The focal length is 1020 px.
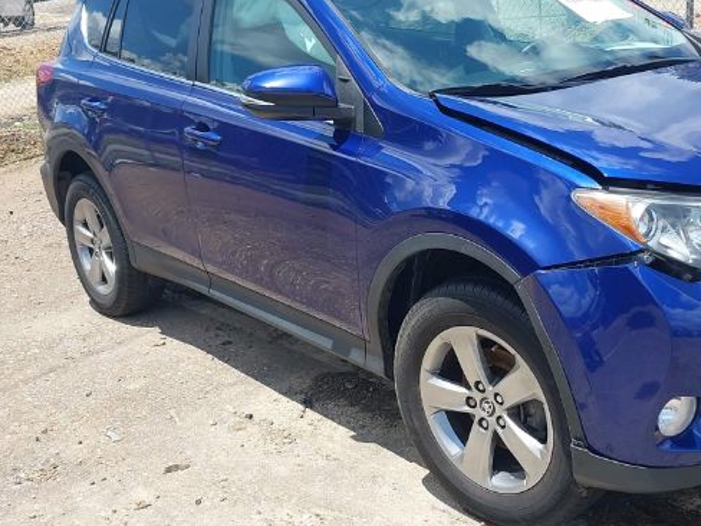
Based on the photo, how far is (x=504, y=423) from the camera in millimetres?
3115

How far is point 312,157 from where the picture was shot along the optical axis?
366 cm

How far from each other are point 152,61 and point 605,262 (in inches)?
109

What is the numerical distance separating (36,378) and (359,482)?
2.06m

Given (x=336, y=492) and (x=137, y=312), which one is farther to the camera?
(x=137, y=312)

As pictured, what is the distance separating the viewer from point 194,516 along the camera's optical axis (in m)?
3.64

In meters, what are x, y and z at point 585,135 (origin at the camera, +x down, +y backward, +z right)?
(-0.37, -2.92, 0.68)

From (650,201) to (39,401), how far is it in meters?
3.16

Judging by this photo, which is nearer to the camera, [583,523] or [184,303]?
[583,523]

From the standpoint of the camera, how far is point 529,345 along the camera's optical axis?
9.54 ft

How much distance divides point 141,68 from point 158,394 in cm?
150

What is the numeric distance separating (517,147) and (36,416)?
2.71 m

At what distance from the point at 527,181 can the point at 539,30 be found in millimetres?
1189

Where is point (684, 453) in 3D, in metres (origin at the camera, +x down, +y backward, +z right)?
(0.51, -2.69, 0.89)

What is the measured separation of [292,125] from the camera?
3794 mm

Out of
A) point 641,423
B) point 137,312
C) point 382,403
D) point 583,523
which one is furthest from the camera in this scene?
point 137,312

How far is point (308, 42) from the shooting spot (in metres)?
3.82

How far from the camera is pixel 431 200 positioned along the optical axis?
3131 millimetres

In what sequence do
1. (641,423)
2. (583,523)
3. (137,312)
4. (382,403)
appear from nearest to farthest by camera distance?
(641,423) → (583,523) → (382,403) → (137,312)

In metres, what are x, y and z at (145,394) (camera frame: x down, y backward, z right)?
(0.59, -4.72, -0.91)

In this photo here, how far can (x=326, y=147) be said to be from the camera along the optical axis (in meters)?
3.60

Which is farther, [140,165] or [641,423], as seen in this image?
[140,165]

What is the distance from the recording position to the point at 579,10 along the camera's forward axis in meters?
4.08
